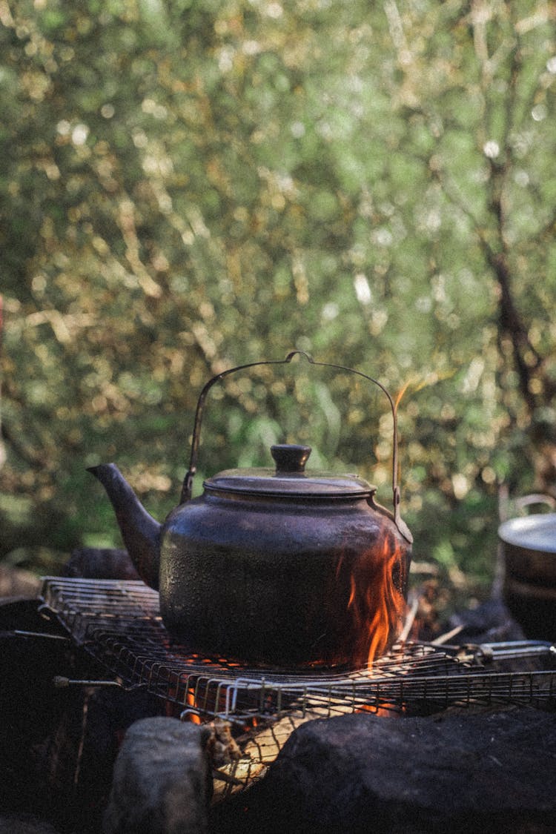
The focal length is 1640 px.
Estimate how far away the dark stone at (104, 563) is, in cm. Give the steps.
Endpoints: (61, 571), (137, 575)
Physical size ~ 6.9 cm
Size in pixels = sqrt((137 - 61)**2 + (575 - 571)**2) = 76 px
Depth = focal length * physical size / size in pixels = 1640 * 6.9 / 76 = 148.9 cm
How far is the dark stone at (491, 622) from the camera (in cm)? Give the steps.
Endpoints: (450, 642), (523, 635)
Physical size ~ 6.7 cm
Size in pixels = sqrt((523 - 450)**2 + (642 - 635)**2) = 73 px
Depth = focal length * physical size / size in pixels = 1640 * 6.7 / 73 = 150.5 cm
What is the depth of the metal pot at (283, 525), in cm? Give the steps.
Endpoints: (86, 470), (398, 470)
Physical size ~ 22.5 cm
Size in pixels = 398 - 86 = 312 px
Depth = focal length * physical size / size in pixels = 1640 * 22.5 / 312 = 118.3 cm
